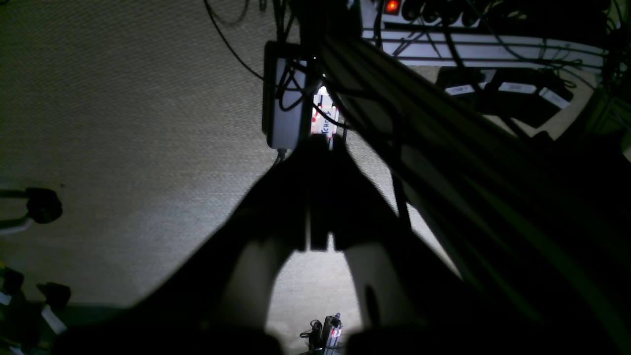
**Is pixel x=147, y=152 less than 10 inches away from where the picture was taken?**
No

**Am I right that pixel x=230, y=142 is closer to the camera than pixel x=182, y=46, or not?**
No

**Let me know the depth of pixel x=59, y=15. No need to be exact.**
I'd estimate 18 inches.

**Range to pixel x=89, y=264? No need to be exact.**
Estimated at 31 inches.

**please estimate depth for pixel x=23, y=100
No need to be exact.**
Pixel x=23, y=100 sits about 20 inches away.

